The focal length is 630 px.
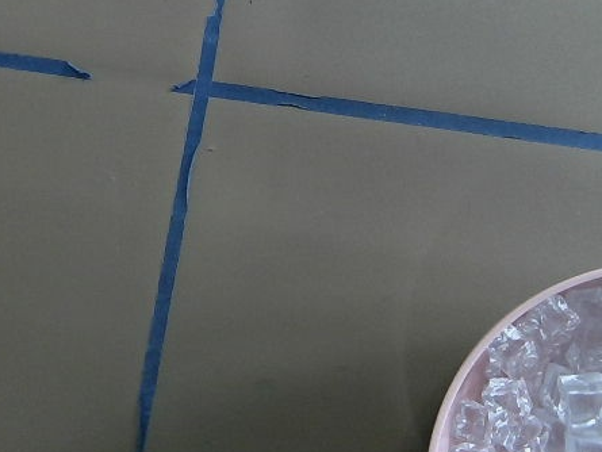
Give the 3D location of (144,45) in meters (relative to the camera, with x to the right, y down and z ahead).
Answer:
(-0.099, -0.115, 0.396)

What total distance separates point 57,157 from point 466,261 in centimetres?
26.3

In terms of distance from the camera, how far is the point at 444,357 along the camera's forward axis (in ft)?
1.21

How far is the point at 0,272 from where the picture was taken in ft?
1.34

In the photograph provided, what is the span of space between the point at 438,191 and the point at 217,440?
20.0 centimetres

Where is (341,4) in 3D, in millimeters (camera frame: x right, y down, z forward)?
(25, -137, 378)

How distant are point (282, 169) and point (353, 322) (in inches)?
4.01

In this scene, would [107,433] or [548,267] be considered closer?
[548,267]

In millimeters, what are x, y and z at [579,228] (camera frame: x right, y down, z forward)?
(163, 1, 358)

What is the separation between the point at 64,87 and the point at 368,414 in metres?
0.28

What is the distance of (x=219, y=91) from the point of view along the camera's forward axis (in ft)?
1.27

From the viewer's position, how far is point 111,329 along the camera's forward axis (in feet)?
1.30

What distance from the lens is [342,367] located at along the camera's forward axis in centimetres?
37.7

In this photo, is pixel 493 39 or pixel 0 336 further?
pixel 0 336

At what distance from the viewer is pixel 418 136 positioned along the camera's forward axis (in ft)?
1.22

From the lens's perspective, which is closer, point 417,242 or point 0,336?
point 417,242

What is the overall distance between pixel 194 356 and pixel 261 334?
4.4 cm

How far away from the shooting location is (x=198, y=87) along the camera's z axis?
391mm

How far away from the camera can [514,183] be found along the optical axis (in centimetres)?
36.3

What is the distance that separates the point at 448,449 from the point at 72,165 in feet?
0.91

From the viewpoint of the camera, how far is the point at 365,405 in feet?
1.23
